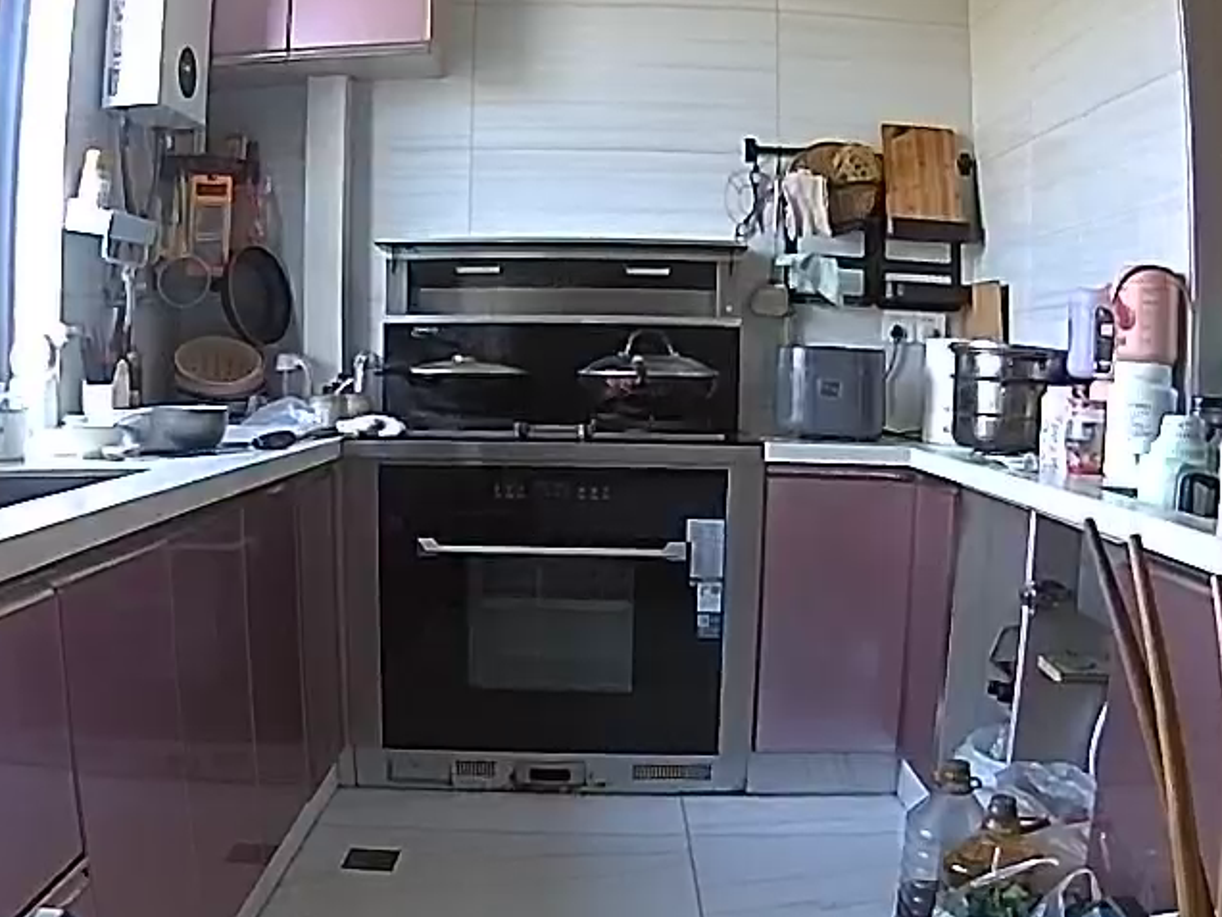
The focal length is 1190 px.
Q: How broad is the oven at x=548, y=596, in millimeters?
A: 873 mm.
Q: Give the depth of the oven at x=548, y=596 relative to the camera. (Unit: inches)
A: 101.3 in.
